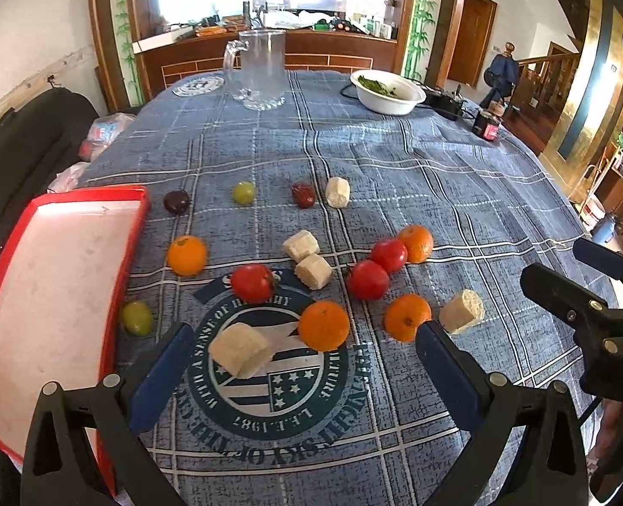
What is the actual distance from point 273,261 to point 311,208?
0.077 metres

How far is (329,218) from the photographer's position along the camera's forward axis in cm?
26.1

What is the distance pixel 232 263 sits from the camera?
0.223 m

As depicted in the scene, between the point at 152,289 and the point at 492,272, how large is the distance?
0.339 m

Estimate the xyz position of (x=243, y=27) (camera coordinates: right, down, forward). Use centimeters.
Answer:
(-29.2, -98.5, 79.7)

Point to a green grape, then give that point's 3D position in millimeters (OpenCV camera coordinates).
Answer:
[137, 317], at (-133, 51, 165)

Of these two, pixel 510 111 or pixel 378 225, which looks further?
pixel 510 111

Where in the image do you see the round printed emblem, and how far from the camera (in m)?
[275,377], 0.170 m

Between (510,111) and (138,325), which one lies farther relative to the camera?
(510,111)

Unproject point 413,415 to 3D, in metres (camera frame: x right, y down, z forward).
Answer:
(0.075, 0.118, 0.153)

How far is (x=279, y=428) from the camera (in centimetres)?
14.8

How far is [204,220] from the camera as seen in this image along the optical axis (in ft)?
0.817

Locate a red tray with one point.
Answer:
(63, 275)

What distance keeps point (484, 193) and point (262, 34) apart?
42.1cm

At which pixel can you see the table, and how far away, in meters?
(403,173), 0.325 meters

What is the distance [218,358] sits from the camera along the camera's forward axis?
15.2 cm

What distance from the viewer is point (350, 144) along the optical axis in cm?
35.3

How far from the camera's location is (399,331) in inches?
6.84

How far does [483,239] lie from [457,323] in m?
0.138

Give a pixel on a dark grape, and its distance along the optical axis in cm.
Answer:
[176,201], 24.3 cm

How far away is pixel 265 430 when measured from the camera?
0.480ft

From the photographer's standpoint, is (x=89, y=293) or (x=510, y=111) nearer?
(x=89, y=293)
